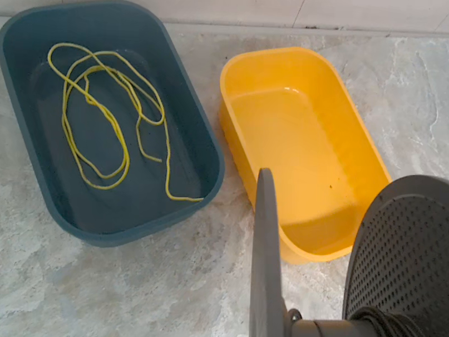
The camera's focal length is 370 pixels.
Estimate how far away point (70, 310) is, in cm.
34.7
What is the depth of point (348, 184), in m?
0.493
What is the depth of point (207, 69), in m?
0.501
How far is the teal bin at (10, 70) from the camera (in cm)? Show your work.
Actual size: about 25.0 cm
Opposite edges: (74, 3), (152, 233)
Size in the image = sqrt((152 - 74)^2 + (233 - 3)^2) = 243 px
Depth = focal length * actual size / size in the image = 370 * 25.0 / 243 = 38.1 cm
